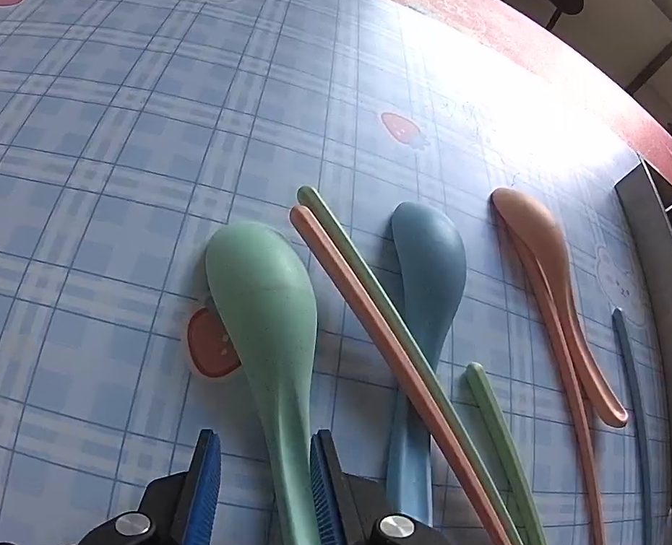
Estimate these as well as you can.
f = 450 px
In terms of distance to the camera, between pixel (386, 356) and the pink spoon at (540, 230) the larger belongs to the pink spoon at (540, 230).
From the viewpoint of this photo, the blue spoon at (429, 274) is 17.5 cm away.
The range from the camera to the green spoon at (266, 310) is 13.8 cm.
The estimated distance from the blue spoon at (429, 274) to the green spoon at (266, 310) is 7.0 cm.
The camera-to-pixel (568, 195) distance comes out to 29.0 cm.
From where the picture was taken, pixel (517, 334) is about 20.3 cm away.
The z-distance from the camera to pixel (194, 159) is 17.7 cm.
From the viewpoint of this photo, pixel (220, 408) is 13.5 cm away.
